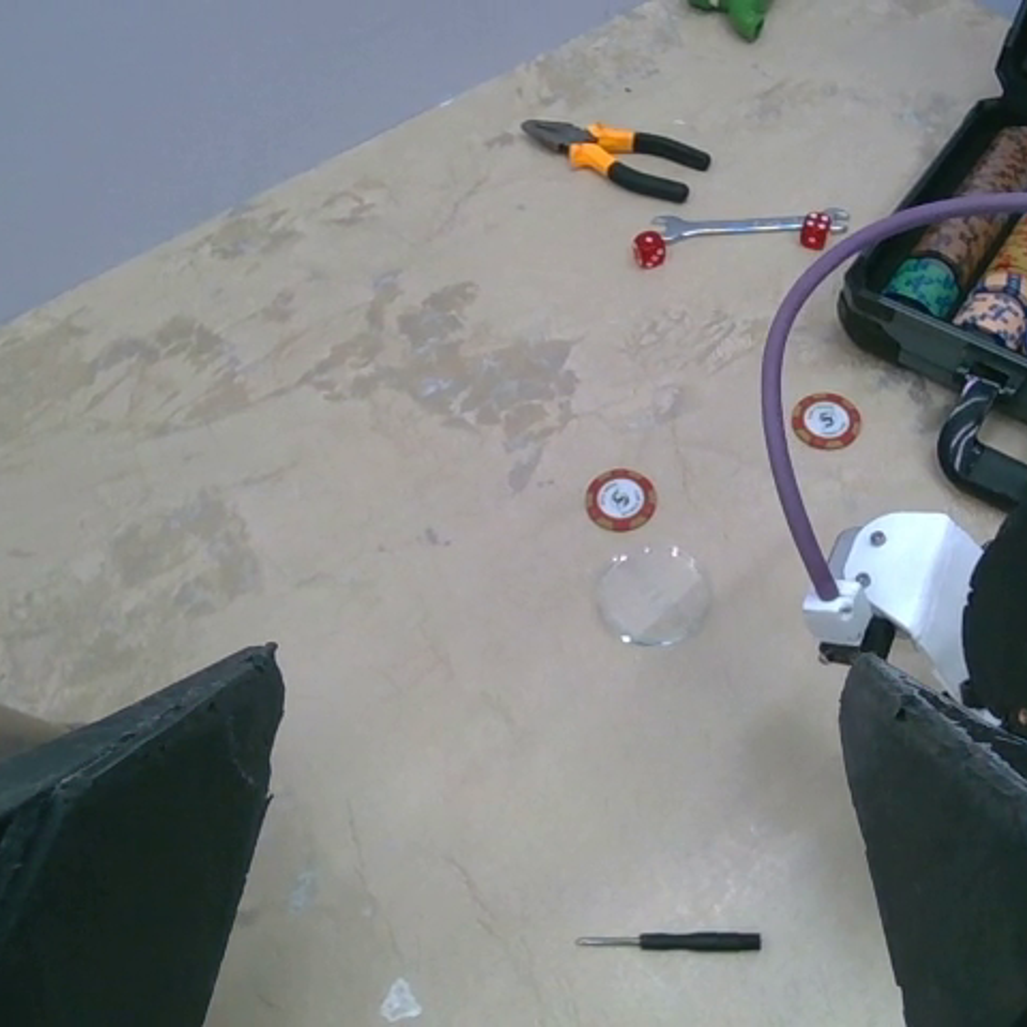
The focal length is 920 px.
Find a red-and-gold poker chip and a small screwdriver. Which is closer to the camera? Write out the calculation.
Red-and-gold poker chip: pixel (619, 497), depth ~ 52.3 cm
Small screwdriver: pixel (713, 940), depth ~ 40.0 cm
Comparison: 40.0 < 52.3
Closer to the camera: small screwdriver
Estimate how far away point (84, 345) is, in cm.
60.3
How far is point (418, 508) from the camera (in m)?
0.53
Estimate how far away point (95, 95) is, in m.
0.56
